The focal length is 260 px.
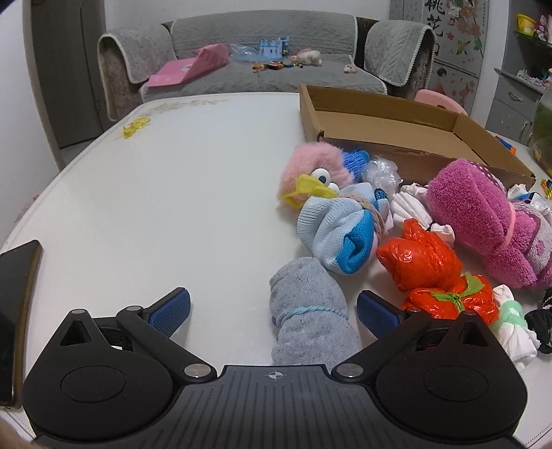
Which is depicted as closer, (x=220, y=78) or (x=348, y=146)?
(x=348, y=146)

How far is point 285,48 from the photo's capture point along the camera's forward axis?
120.4cm

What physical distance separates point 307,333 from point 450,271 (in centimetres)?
9.9

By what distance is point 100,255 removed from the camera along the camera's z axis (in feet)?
0.59

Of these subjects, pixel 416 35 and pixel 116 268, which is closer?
pixel 116 268

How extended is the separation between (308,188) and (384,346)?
0.415 feet

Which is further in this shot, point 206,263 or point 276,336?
point 206,263

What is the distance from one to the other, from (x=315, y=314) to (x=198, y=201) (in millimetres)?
158

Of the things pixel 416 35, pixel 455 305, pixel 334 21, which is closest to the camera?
pixel 455 305

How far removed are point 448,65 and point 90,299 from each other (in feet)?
5.58

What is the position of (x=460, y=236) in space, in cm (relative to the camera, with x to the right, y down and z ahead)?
(14.7, 0.1, 16.7)

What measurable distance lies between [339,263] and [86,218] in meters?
0.24

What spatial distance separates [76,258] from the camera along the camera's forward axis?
17.7 cm

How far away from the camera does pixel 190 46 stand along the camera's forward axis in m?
1.22

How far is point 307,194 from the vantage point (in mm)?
179

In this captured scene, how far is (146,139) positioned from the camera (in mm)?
336

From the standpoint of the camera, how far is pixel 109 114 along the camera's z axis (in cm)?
106.2

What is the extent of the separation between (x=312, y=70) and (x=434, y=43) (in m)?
0.62

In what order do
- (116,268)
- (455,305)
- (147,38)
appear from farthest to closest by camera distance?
1. (147,38)
2. (116,268)
3. (455,305)

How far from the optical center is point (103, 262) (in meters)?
0.18

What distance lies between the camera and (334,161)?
190 mm

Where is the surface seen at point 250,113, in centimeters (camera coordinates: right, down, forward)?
(-4.1, -20.2, 39.2)

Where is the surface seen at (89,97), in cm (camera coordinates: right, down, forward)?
(-140.0, -103.9, 134.9)
